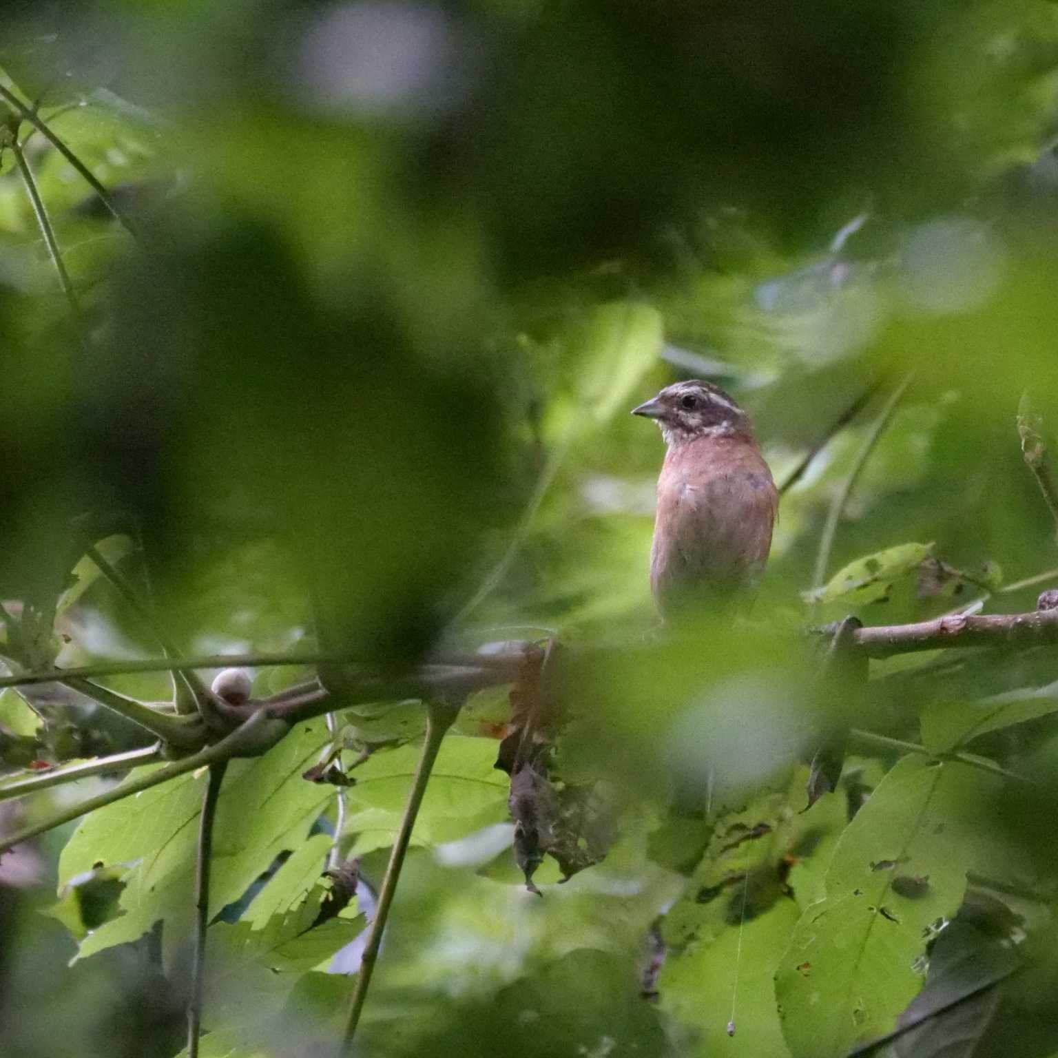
Q1. What distance is the plant stem at <853, 481> from the camera at, in centimeters? Roughly is fine. Number only.
A1. 62

Q2. I need to know: is the spot at pixel <725, 187> over 67 cm from the camera? Reply YES or NO.
A2. NO

Q3. What is the depth value of the green leaf at <169, 837>, in centimeters? Roughly is fine. Number only.
A3. 51

Q4. I want to know how far the spot at pixel <120, 446> is from the camera. (Unit: centimeters) Roughly is fine. Number only.
A4. 28

Q5. Which object, the spot at pixel <118, 839> or the spot at pixel <451, 268>, has more distance to the camera?
A5. spot at pixel <118, 839>

Q6. What's the as-the-crow-flies distance from the green leaf at <169, 837> to the spot at pixel <725, 187>, in centimeters? Roughly is fine. Number only.
A6. 28

